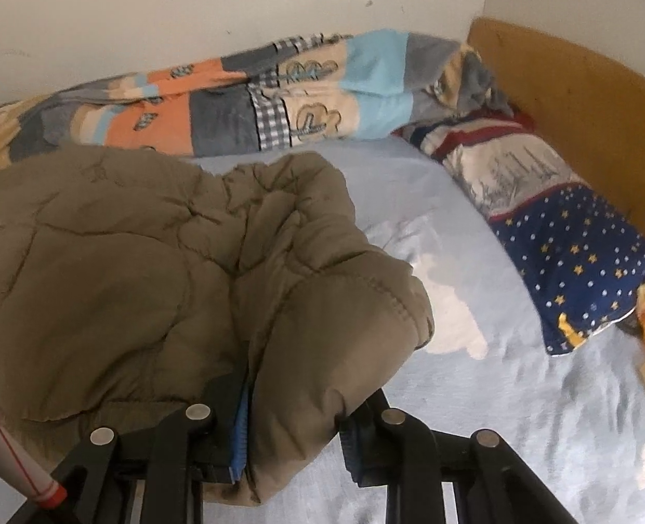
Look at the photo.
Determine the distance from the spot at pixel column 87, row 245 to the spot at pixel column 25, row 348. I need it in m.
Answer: roughly 0.075 m
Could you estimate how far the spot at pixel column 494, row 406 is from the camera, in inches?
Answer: roughly 9.8 in
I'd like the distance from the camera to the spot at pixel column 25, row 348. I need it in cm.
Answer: roughly 11.5 cm
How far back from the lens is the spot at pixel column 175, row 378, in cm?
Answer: roughly 12.9 cm
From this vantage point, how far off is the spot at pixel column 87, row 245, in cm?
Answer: roughly 15.4 cm
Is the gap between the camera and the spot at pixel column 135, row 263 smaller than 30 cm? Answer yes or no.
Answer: yes
